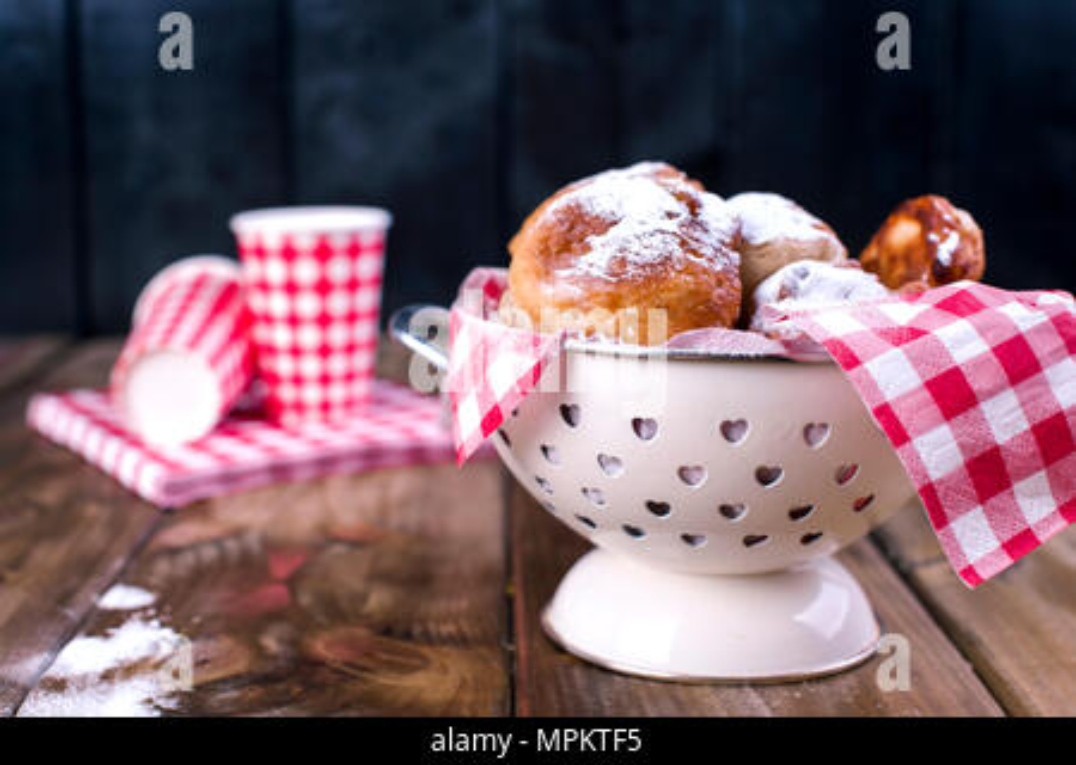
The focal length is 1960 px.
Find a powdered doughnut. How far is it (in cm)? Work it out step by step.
Location: (627, 256)
Edge pixels: (510, 268), (735, 249)
Size in pixels = sqrt((735 - 510)**2 + (268 - 249)**2) = 226 px
True size ~ 7.1 cm
Distance = focal length * true size / size in pixels = 1960 * 7.1 / 226 = 61.6 cm
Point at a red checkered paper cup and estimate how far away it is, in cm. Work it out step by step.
Location: (314, 307)
Edge pixels: (309, 209), (316, 419)
Size in pixels = sqrt((316 - 309)**2 + (419 - 209)**2) = 210 px
True size ~ 9.9 cm
Distance = focal length * true size / size in pixels = 1960 * 9.9 / 210 = 92.4 cm
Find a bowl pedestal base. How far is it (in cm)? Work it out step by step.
Location: (713, 620)
Edge pixels: (543, 615), (878, 629)
Size in pixels = sqrt((878 - 543)**2 + (629 - 615)**2) = 335 px
True size ~ 10.9 cm
Distance = focal length * true size / size in pixels = 1960 * 10.9 / 335 = 63.8 cm
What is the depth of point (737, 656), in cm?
62.6
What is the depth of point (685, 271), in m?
0.608
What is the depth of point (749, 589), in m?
0.641
